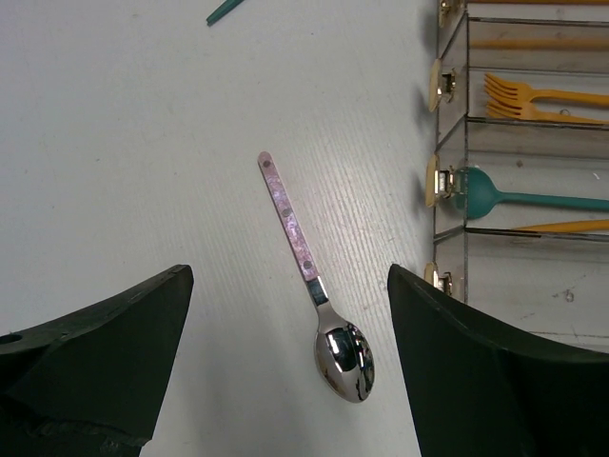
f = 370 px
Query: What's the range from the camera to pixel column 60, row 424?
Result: 72 mm
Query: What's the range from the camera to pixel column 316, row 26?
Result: 343 mm
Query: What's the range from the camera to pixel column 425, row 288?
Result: 117 mm
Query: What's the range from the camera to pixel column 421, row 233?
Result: 311 mm
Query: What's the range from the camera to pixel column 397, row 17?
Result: 341 mm
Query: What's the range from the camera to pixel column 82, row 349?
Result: 77 mm
